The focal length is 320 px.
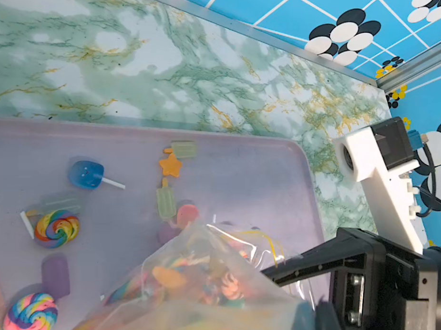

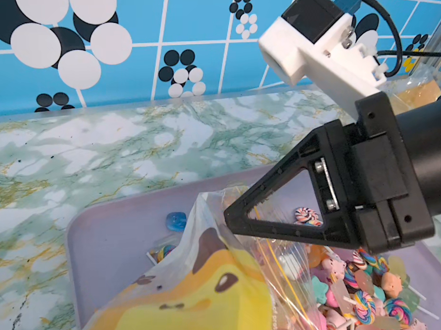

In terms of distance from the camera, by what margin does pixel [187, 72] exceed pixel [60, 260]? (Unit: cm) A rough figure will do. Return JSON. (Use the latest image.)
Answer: {"value_cm": 23}
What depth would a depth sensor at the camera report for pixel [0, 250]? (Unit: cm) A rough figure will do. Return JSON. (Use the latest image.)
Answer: {"value_cm": 30}
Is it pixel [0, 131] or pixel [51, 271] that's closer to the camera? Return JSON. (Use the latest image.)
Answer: {"value": "pixel [51, 271]"}
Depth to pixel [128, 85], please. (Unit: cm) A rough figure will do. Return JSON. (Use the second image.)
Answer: {"value_cm": 50}
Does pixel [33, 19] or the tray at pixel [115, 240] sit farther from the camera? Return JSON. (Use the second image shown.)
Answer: {"value": "pixel [33, 19]"}
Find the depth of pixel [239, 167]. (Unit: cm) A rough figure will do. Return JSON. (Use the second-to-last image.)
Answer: {"value_cm": 40}
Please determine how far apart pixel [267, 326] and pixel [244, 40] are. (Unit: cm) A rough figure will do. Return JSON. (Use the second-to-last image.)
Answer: {"value_cm": 44}
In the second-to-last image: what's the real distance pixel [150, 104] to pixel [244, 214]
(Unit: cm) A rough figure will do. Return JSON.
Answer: {"value_cm": 15}
